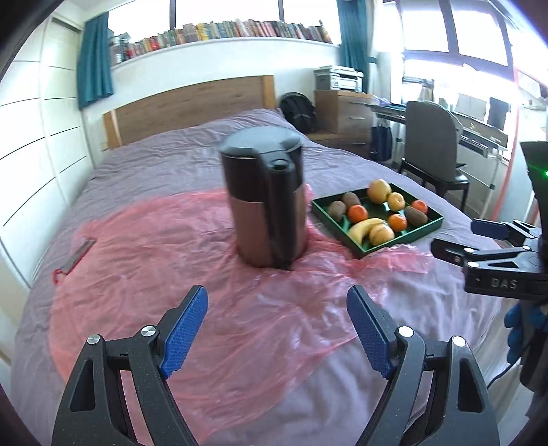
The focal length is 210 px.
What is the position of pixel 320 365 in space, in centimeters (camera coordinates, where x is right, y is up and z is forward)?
(5.8, -17.1, 22.3)

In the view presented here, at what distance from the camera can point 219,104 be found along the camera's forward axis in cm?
150.3

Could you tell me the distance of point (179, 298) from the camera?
1.056 feet

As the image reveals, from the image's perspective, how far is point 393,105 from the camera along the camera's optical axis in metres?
1.25

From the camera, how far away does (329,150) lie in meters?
0.96

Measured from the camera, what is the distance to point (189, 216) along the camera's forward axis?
491mm

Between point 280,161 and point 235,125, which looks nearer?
point 280,161

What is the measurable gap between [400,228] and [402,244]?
0.08 metres

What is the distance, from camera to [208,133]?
125.1cm

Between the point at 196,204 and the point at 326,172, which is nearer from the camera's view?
the point at 196,204

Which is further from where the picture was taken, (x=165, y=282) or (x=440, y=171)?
(x=440, y=171)

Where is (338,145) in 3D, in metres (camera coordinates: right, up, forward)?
(0.588, 0.793, 1.765)

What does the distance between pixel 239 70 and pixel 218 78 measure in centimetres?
20.7

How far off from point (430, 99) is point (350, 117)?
79.8cm

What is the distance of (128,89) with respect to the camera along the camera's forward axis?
1141 millimetres

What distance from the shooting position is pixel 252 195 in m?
0.29

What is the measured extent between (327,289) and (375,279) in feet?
0.28
